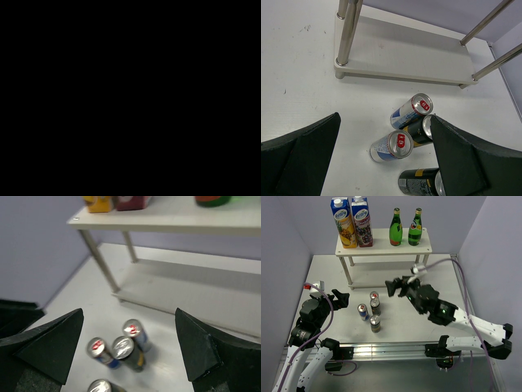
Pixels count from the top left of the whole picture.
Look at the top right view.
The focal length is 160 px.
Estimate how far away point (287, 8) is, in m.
0.470
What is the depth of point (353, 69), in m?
0.400
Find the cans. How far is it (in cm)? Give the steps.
Location: (399, 144)
Edges: (385, 136), (396, 159)
Apparent size = sqrt((396 - 385)^2 + (159 - 136)^2) = 25 px
Actual size: about 4.6 cm
Depth = focal length * actual size / apparent size = 160 * 4.6 / 25 = 29.4 cm
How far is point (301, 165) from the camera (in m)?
0.088
